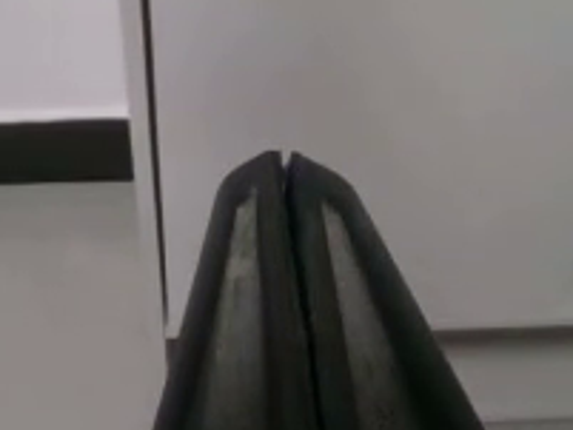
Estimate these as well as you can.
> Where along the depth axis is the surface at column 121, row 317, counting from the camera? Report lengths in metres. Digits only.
0.641
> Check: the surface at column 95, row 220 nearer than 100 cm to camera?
Yes.
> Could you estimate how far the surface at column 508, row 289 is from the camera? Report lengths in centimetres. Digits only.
49.7
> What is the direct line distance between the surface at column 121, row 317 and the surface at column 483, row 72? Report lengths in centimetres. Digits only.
35.0
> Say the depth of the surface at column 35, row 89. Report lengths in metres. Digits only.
0.645
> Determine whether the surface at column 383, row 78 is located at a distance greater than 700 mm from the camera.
No.
